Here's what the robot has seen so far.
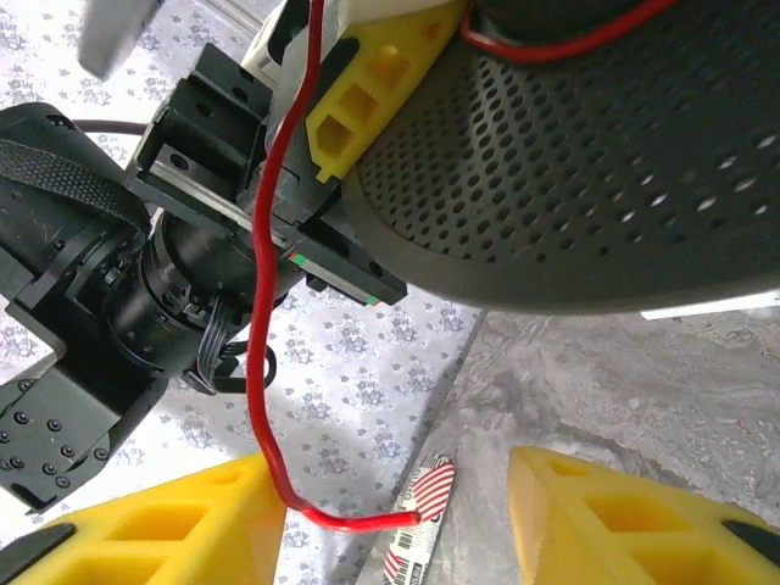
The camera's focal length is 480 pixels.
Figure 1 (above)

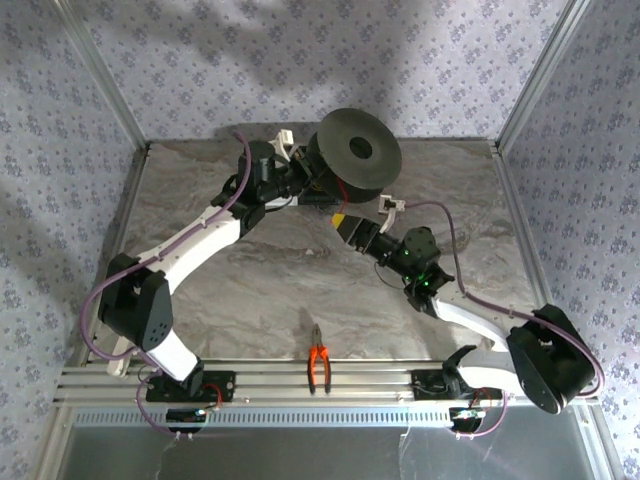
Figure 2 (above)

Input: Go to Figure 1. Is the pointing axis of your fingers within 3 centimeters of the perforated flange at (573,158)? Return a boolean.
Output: false
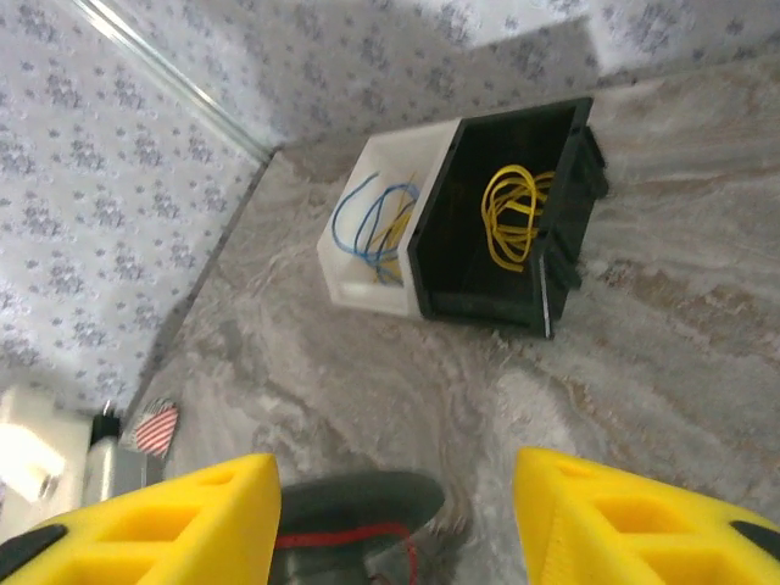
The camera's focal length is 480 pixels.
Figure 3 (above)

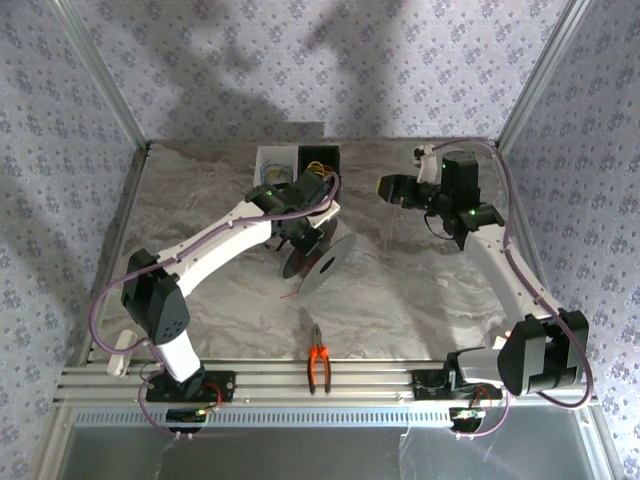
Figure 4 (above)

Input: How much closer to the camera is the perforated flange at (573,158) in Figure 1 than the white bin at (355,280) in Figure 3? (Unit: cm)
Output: 42.1 centimeters
